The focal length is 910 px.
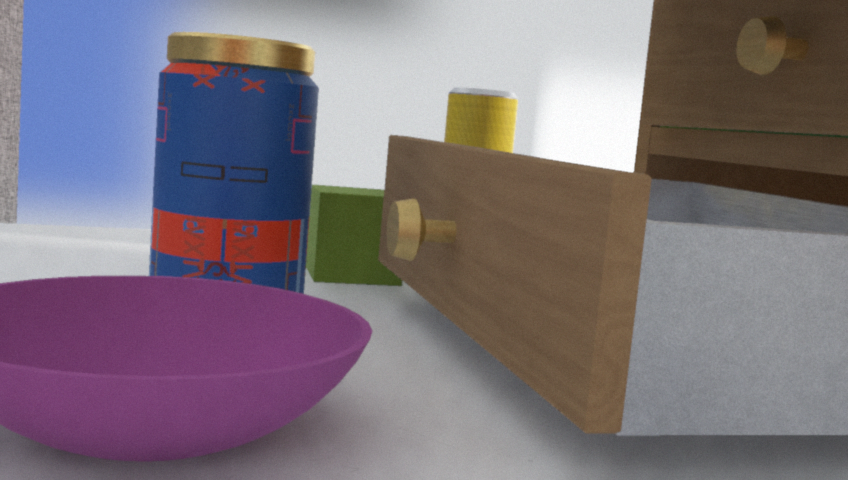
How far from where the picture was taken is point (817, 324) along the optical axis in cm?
28.8

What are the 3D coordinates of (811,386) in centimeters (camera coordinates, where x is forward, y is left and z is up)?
(29.1, -12.4, -4.7)

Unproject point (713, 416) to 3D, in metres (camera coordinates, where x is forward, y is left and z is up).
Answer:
(0.283, -0.090, -0.055)

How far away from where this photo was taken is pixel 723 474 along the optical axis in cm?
30.0

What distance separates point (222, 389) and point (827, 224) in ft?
1.160

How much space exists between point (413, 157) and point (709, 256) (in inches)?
9.41

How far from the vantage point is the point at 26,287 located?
1.074 feet

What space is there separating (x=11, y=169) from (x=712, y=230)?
5499 millimetres

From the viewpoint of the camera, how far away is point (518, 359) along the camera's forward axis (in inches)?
12.79

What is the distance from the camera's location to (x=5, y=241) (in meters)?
0.623

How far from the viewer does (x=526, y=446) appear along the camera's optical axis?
0.310 meters

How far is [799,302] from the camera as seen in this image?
285mm

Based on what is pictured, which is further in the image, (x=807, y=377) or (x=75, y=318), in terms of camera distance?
(x=75, y=318)

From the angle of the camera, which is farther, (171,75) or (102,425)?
(171,75)

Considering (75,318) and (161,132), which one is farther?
(161,132)

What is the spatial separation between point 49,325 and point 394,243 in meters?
0.144

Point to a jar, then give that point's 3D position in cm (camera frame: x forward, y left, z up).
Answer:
[234, 160], at (43.4, 9.0, 3.8)

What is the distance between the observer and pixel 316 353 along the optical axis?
0.326m
